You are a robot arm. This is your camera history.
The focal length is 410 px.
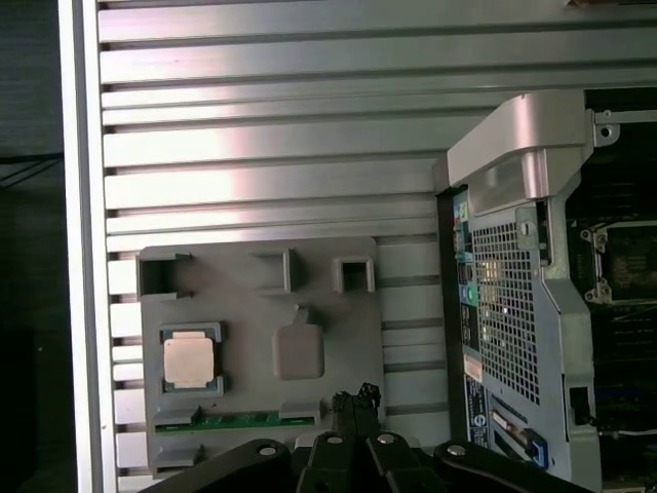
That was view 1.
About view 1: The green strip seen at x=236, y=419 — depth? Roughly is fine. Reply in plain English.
Close to 354 mm.
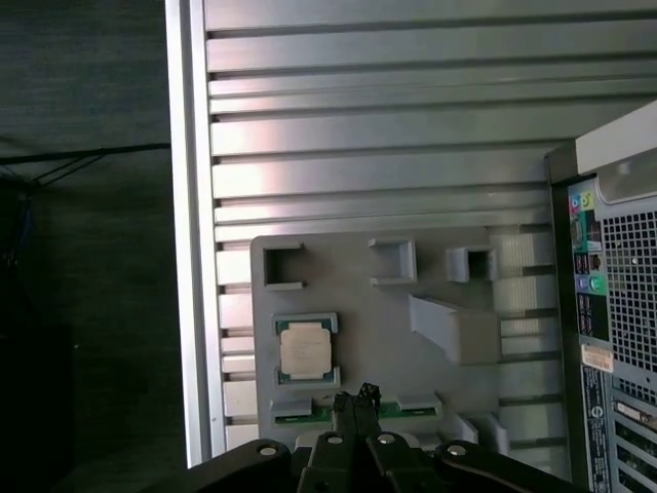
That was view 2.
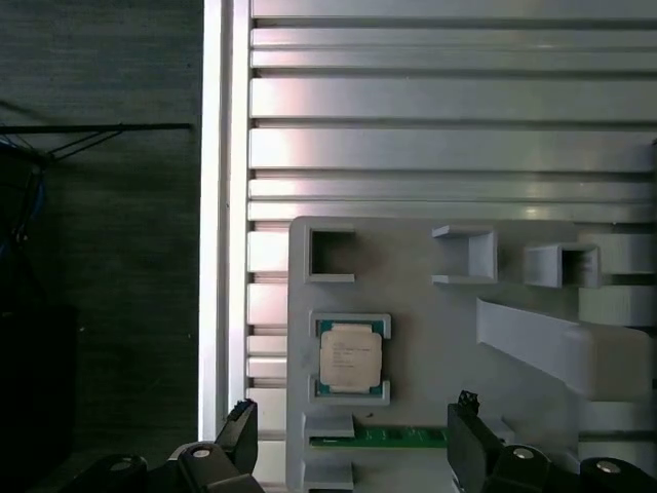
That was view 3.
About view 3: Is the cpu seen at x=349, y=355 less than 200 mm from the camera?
No.
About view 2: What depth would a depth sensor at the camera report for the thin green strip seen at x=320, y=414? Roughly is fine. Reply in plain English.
Estimated at 347 mm.
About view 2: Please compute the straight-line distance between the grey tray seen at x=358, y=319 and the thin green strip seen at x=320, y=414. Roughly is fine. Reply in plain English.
I get 87 mm.
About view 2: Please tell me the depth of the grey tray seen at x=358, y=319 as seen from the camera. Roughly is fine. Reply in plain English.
Depth: 367 mm.
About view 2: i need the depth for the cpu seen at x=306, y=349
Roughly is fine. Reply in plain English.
Somewhere near 350 mm.
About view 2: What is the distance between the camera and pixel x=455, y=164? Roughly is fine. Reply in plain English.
378 mm.
